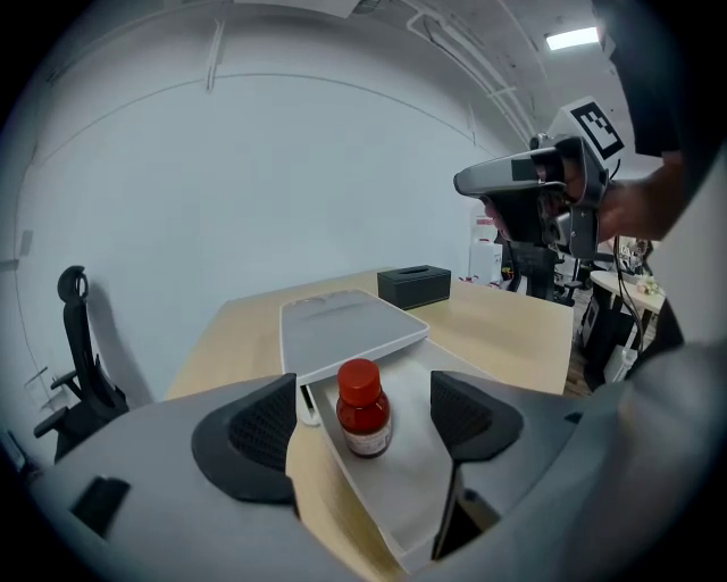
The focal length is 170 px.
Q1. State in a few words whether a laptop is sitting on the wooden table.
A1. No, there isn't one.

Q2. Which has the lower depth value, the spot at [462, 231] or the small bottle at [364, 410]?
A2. small bottle at [364, 410]

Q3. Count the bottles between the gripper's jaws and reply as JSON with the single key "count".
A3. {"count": 1}

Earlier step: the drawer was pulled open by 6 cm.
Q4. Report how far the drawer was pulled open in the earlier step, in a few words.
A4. 6 cm

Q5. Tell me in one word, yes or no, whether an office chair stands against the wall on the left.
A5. Yes

